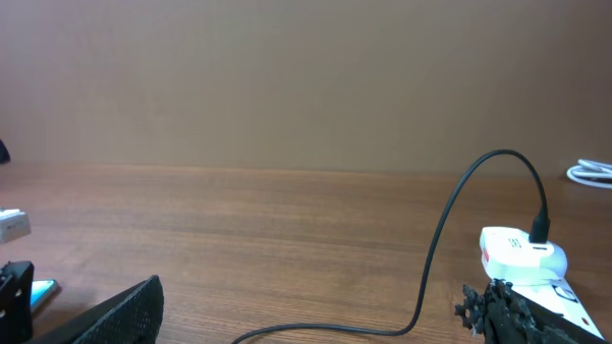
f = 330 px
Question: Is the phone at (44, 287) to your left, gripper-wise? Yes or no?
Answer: Yes.

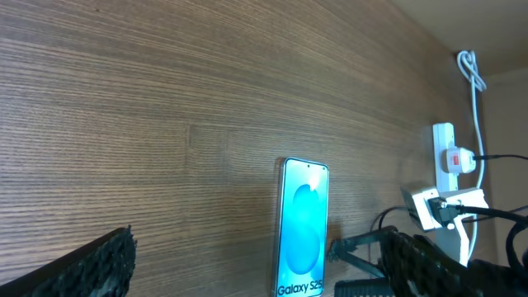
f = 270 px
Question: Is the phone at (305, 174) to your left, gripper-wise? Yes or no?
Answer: No.

